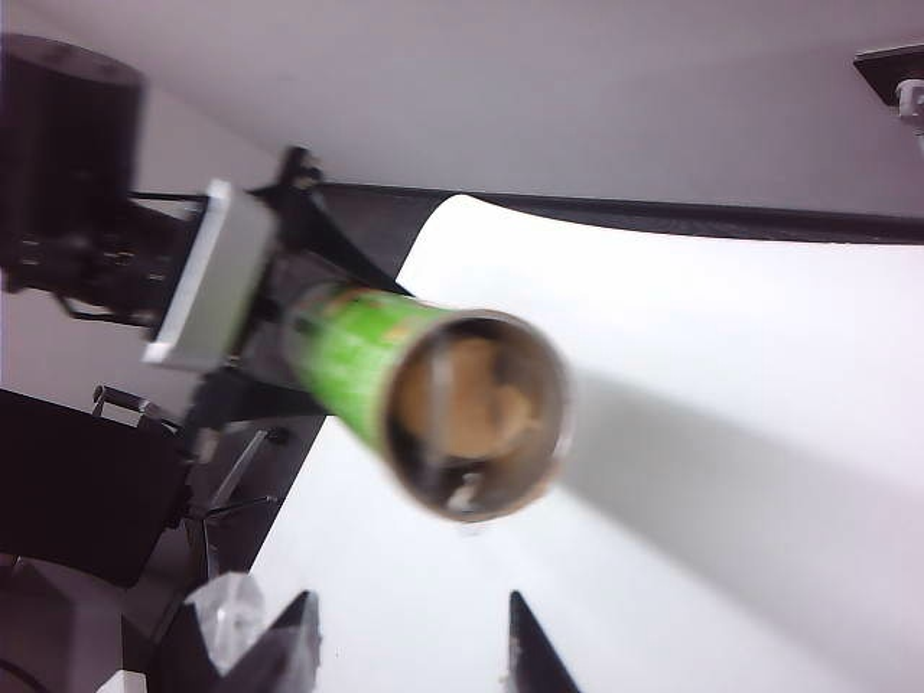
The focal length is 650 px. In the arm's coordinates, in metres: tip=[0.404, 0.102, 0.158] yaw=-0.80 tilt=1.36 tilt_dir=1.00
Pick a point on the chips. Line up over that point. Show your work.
Chips: pixel (459, 399)
Where the gripper would land: below the image
Error right in the image ~ -0.057 m
Error up in the image ~ 0.095 m
Image right, in the arm's axes = (cos(yaw), sin(yaw)) = (cos(-0.80), sin(-0.80)) = (0.697, -0.717)
Image up, in the arm's axes = (-sin(yaw), cos(yaw)) = (0.717, 0.697)
Move = error right * image right + error up * image up = -0.057 * (0.697, -0.717) + 0.095 * (0.717, 0.697) = (0.028, 0.107) m
New position = tip + move = (0.404, 0.102) + (0.028, 0.107) = (0.432, 0.209) m
Length of the move = sqrt(0.028**2 + 0.107**2) = 0.111 m
Lined up before moving (within 0.02 m)? 0.111 >= 0.02, so no
